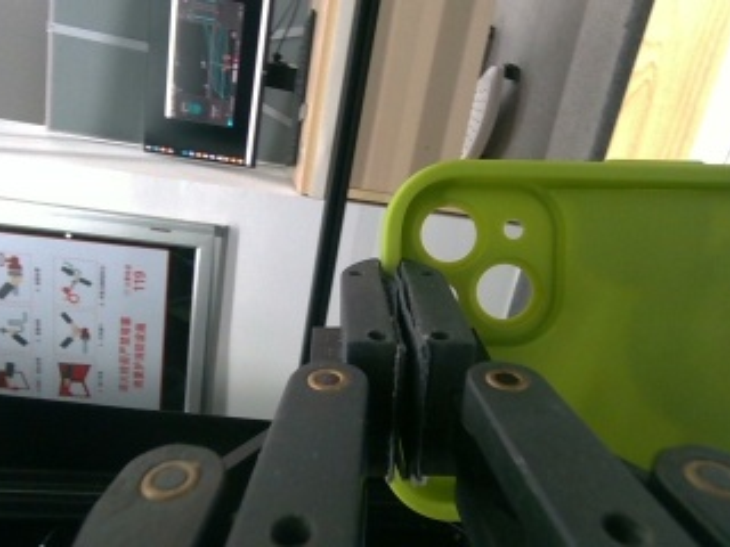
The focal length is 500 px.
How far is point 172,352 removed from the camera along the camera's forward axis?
1317 mm

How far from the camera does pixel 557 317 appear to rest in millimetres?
101

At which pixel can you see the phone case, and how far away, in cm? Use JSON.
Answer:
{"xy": [655, 331], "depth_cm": 10.1}

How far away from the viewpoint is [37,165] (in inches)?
44.66

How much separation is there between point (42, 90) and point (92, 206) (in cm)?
108.9

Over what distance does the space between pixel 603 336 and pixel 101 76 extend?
6.529ft

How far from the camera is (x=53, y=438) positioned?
1105 mm

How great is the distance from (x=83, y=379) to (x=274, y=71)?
3.720 ft

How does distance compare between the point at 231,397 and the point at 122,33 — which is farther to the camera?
the point at 122,33

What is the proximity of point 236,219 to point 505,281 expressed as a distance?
0.778 meters

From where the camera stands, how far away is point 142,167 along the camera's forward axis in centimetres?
130.1

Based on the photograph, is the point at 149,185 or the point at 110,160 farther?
the point at 110,160

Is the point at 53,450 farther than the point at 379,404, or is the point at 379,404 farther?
the point at 53,450

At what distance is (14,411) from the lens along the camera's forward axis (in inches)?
42.46

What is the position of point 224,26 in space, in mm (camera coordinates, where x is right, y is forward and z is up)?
(-436, 1503, 766)

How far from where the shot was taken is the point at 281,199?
4.147 ft

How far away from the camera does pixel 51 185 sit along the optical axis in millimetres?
1150

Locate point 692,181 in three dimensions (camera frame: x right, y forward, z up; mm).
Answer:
(61, 96, 17)
